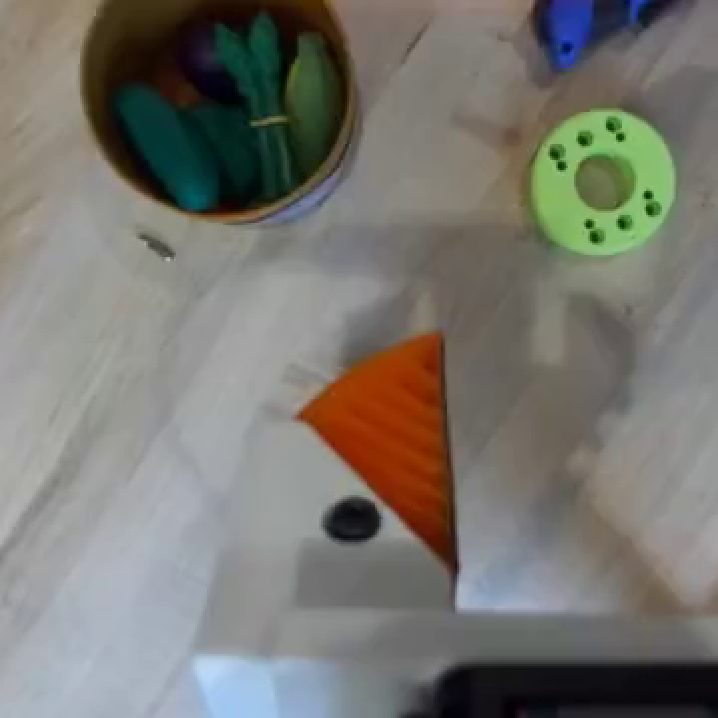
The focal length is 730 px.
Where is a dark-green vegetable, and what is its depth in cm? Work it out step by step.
Pixel: (162, 144)
Edges: (127, 86), (212, 206)
Size in the image = √((212 - 127)² + (206 - 86)²) = 147 px
Actual size ≈ 7.8 cm
Distance from the camera = focal length × actual size / size in the image = 730 × 7.8 / 147 = 38.7 cm
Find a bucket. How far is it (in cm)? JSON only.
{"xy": [218, 100], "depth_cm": 43.2}
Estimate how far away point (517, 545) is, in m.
0.474
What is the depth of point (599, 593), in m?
0.473
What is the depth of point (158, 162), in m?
0.391
